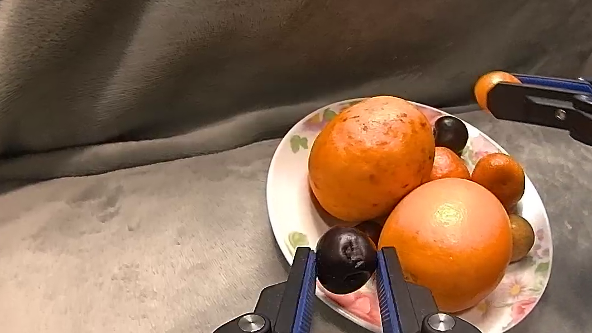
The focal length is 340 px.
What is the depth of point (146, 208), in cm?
18.0
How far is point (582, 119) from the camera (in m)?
0.118
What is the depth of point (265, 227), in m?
0.192
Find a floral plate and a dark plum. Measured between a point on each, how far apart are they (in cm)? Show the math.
Floral plate: at (278, 184), depth ≈ 18.1 cm
Dark plum: at (345, 259), depth ≈ 11.4 cm
Gap across the image ≈ 4.2 cm
Depth gap = 18.1 - 11.4 = 6.7 cm
Straight-line distance = √(gap across the image² + depth gap²) = √(4.2² + 6.7²) = 7.9 cm
